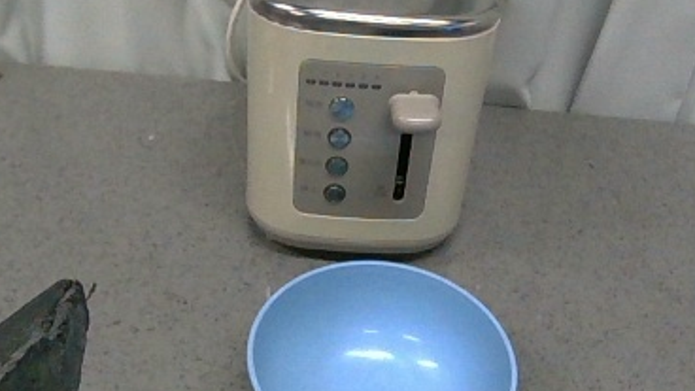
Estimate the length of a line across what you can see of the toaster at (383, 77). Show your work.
Physical size: about 14.1 cm
Endpoints: (249, 70), (484, 84)
Size in pixels = sqrt((484 - 249)^2 + (84 - 70)^2) = 235 px
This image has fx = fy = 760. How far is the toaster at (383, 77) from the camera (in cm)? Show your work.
Distance = focal length * physical size / size in pixels = 760 * 14.1 / 235 = 45.6 cm
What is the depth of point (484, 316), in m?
0.408
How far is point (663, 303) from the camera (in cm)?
50.6
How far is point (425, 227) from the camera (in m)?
0.499
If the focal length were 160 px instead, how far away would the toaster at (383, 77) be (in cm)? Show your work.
Distance = focal length * physical size / size in pixels = 160 * 14.1 / 235 = 9.6 cm
